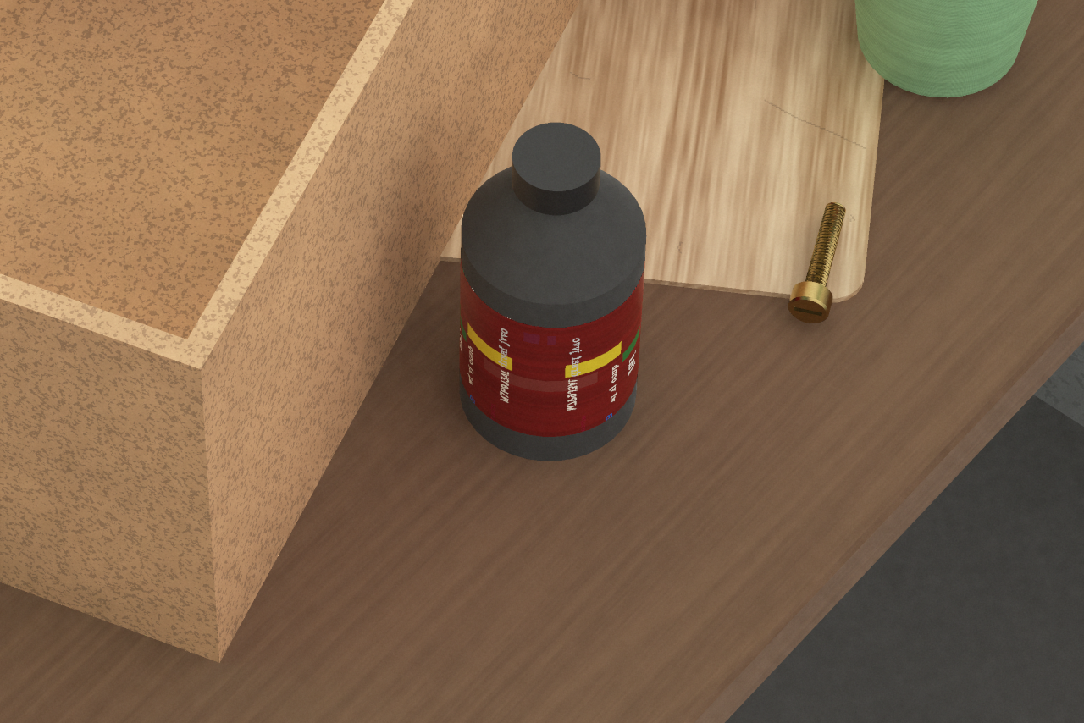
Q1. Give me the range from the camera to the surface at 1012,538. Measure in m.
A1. Approx. 2.62 m

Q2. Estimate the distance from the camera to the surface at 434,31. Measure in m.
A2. Approx. 1.59 m

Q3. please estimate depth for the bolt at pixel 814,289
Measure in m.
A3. Approx. 1.67 m

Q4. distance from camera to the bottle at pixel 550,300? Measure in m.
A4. Approx. 1.57 m

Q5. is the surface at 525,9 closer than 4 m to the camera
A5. Yes

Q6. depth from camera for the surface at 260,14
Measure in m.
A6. Approx. 1.76 m

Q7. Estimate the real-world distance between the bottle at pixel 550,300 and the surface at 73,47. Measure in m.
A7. Approx. 0.27 m

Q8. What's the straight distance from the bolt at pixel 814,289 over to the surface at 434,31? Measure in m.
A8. Approx. 0.18 m

